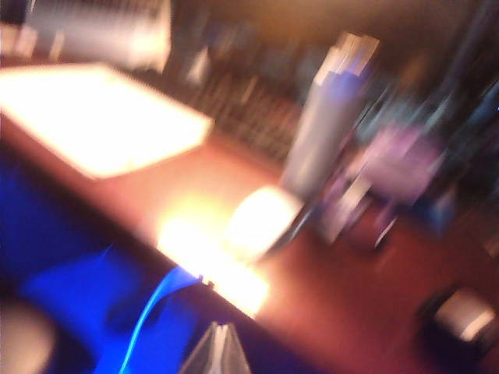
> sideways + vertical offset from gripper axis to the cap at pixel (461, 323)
right: 19.6 centimetres, then down: 18.9 centimetres
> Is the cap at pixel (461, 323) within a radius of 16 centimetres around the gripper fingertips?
nope
